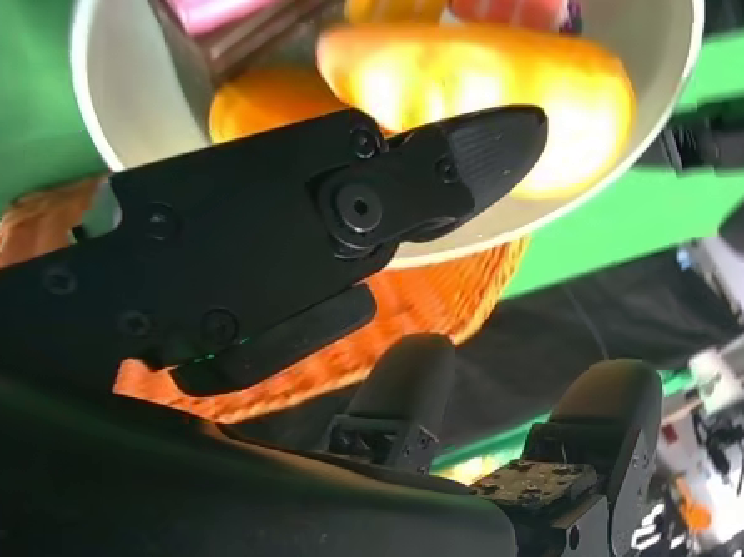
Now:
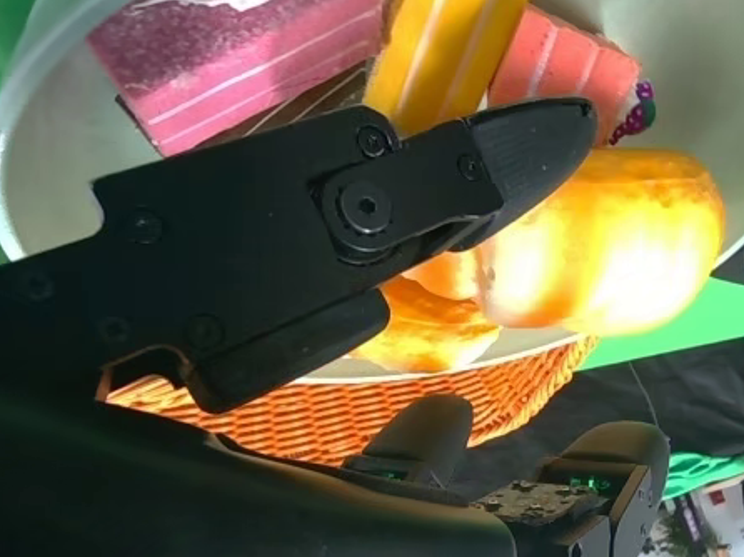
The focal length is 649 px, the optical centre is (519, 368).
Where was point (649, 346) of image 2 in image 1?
[584, 261]
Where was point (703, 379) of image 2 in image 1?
[639, 300]
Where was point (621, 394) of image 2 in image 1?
[565, 324]
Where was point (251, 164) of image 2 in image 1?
on the gripper
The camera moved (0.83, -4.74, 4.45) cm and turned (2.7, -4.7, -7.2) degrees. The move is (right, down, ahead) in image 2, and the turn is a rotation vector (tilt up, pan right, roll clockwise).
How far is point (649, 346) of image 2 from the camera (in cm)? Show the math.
Match in image 1: (584, 261)
Lens distortion: small
With the camera's turn undone = (584, 261) rotated by (-2.7, 4.7, 7.2) degrees = (649, 303)
Disparity in y = 303 - 346 = -43 px
Pixels from centre = 303 - 368 = -65 px
Depth = (focal length * move down - pixels from centre * move ahead) / disparity = (649 * (-4.74) - (-65) * 4.45) / (-43) = (-3076.26 - (-289.25)) / (-43) = -2787.01 / (-43) = 64.8 cm
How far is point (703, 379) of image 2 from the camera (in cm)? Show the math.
Match in image 1: (639, 300)
Lens distortion: small
With the camera's turn undone = (639, 300) rotated by (-2.7, 4.7, 7.2) degrees = (700, 349)
Disparity in y = 349 - 379 = -30 px
Pixels from centre = 349 - 368 = -19 px
Depth = (focal length * move down - pixels from centre * move ahead) / disparity = (649 * (-4.74) - (-19) * 4.45) / (-30) = (-3076.26 - (-84.55)) / (-30) = -2991.71 / (-30) = 99.7 cm
